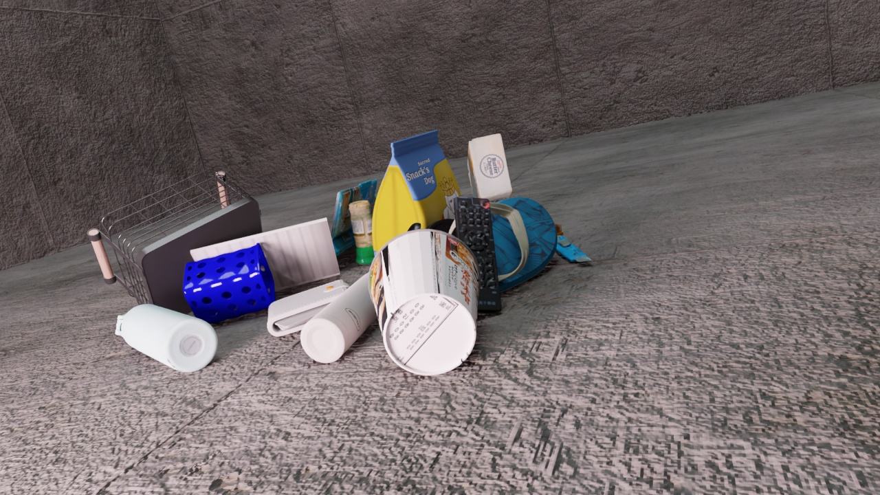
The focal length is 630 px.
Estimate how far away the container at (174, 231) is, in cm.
103.4
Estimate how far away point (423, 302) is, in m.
0.575
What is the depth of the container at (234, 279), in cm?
96.0
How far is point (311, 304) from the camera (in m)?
0.829
